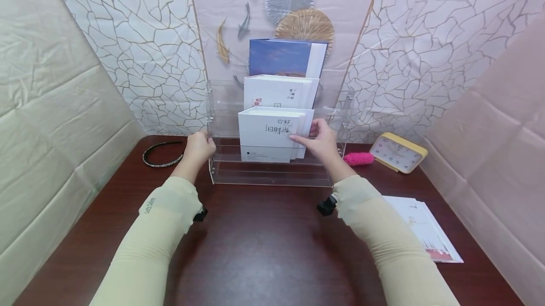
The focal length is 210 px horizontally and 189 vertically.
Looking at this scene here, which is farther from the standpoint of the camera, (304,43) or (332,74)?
(332,74)

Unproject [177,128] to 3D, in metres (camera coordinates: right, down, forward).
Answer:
(-0.329, -0.099, 0.753)

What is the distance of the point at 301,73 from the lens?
46.8 centimetres

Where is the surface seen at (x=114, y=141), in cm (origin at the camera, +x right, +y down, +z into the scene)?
(-47.3, -3.8, 63.3)

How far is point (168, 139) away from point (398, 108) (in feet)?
2.561

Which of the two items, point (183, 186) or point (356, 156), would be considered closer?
point (183, 186)

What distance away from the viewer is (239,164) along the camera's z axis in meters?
0.683

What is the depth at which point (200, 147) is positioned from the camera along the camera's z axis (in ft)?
1.534

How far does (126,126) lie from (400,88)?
0.859 meters

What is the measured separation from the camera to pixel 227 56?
0.539m

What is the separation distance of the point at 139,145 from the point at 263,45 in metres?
0.560

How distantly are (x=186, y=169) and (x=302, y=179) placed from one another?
0.358 m

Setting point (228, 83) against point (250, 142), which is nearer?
point (250, 142)

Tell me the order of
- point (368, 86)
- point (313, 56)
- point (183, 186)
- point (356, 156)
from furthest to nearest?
point (356, 156)
point (368, 86)
point (313, 56)
point (183, 186)

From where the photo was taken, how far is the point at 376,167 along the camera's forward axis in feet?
2.375

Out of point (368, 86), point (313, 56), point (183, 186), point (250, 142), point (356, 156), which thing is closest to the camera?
point (183, 186)

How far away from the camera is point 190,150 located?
45.7 cm

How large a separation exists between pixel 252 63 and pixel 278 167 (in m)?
0.358

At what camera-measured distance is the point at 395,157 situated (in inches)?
26.99

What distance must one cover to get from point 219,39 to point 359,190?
499 mm

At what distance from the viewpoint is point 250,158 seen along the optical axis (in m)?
0.581

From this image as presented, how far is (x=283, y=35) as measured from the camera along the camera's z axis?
0.501 m

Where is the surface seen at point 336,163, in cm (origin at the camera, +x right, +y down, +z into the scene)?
(14.2, 2.6, 42.3)
